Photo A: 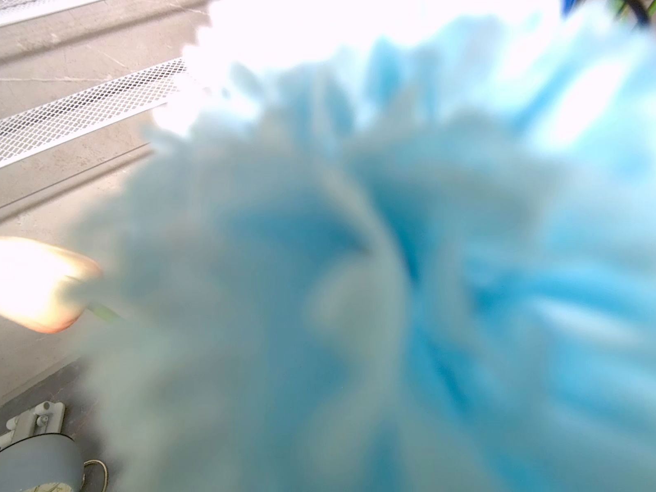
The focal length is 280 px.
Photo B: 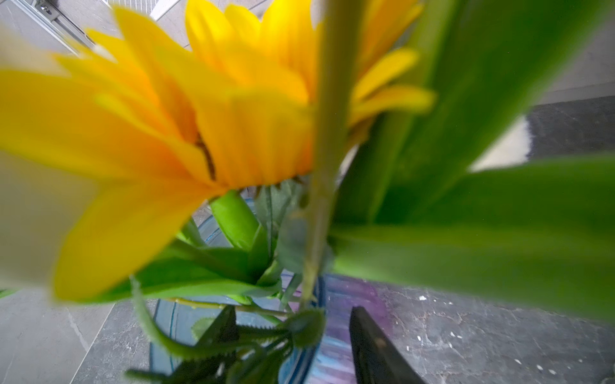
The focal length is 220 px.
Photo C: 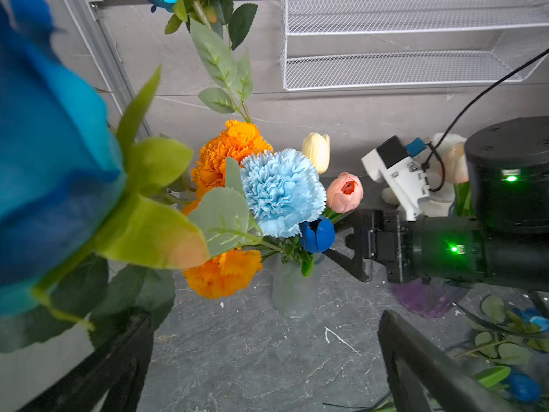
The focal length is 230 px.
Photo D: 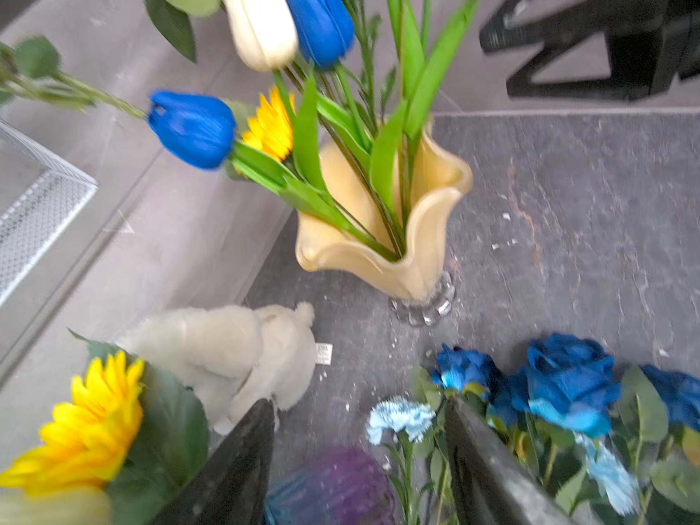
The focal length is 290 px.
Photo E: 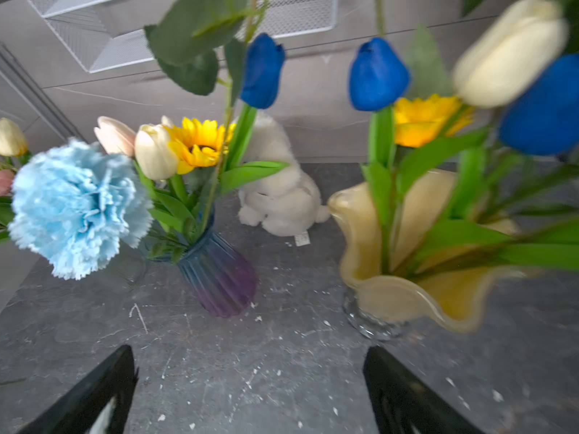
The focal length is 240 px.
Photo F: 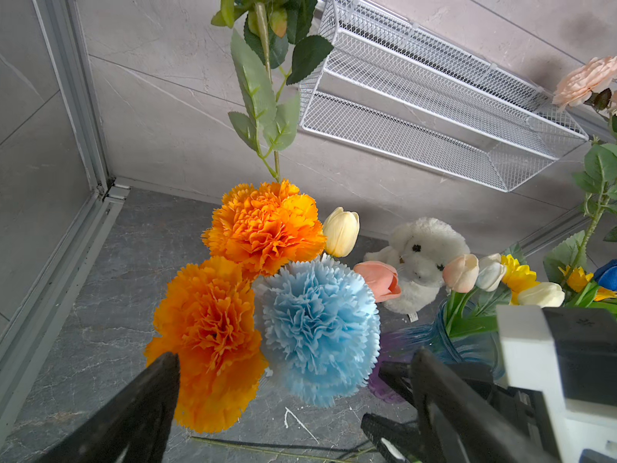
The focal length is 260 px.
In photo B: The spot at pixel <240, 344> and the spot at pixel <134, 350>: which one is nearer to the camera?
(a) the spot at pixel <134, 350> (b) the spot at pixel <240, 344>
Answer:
(b)
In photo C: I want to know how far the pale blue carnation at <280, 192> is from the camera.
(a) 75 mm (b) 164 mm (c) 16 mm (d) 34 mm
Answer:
(b)
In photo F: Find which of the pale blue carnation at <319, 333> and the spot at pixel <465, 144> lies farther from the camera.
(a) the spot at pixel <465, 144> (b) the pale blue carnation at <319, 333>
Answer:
(a)
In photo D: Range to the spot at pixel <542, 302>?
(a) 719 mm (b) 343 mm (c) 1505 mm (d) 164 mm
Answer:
(b)
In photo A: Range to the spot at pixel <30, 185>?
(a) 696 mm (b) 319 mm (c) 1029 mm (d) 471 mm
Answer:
(b)
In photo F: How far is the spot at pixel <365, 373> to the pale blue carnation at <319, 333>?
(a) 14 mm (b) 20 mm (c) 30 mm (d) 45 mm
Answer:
(c)
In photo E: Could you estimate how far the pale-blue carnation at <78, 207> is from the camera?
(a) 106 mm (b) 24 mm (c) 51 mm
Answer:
(a)
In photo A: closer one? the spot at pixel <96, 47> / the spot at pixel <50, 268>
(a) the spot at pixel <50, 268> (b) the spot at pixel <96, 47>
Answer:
(a)
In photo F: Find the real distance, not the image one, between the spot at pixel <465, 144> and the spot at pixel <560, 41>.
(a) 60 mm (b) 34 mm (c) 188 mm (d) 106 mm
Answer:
(c)
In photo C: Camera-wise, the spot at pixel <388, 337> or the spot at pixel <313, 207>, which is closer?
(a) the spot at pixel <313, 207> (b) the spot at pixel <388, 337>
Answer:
(b)
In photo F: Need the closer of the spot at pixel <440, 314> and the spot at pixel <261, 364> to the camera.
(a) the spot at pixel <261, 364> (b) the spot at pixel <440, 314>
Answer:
(a)
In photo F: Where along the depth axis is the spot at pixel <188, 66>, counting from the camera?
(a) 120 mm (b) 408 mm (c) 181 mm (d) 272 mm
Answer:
(b)
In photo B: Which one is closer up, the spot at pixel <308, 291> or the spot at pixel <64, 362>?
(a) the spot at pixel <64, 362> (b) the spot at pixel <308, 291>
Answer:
(b)
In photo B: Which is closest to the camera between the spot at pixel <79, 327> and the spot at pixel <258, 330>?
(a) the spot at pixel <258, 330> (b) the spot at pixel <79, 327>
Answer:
(a)
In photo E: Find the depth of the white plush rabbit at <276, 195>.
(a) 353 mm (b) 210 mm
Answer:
(a)
